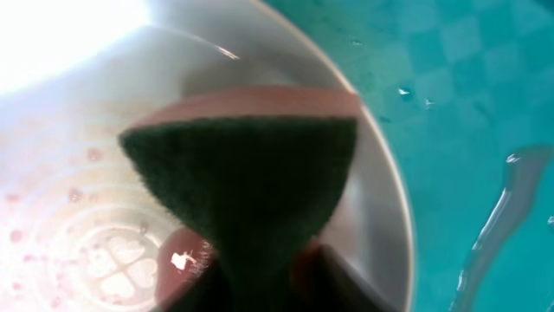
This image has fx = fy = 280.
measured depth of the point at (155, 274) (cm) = 9.5
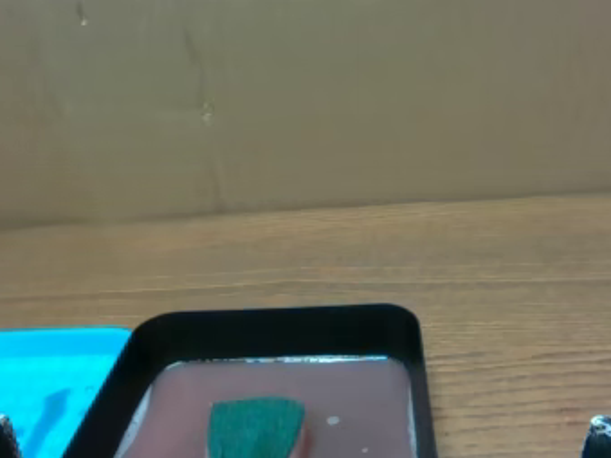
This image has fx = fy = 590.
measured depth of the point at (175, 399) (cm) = 37.4
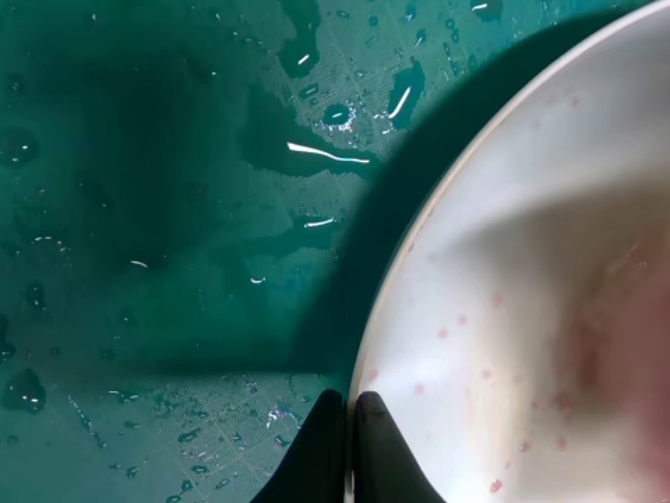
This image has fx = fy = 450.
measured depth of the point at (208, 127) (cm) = 8.8
